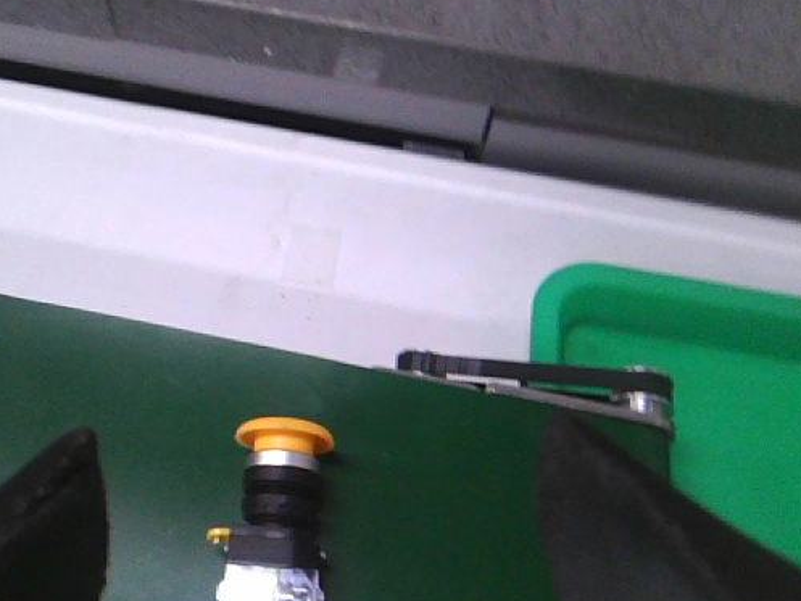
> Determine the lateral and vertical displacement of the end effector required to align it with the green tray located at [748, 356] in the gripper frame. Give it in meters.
0.221 m to the right / 0.121 m down.
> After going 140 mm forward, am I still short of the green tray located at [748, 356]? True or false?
True
